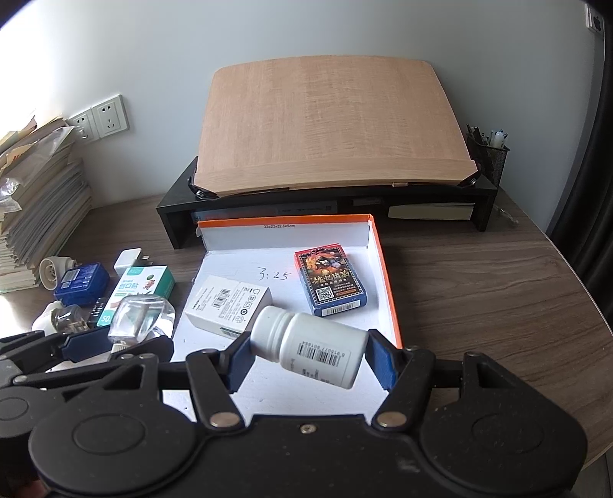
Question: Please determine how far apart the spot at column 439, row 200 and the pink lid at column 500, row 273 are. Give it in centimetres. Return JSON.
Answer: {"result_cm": null}

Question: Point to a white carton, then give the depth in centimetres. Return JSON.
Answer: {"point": [227, 308], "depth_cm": 27.6}

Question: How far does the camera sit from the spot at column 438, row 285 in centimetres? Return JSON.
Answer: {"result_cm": 31.6}

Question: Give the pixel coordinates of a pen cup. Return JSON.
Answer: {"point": [489, 157]}

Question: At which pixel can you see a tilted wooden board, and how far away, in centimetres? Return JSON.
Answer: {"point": [326, 126], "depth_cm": 35.8}

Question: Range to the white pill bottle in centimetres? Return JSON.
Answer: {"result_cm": 11.8}

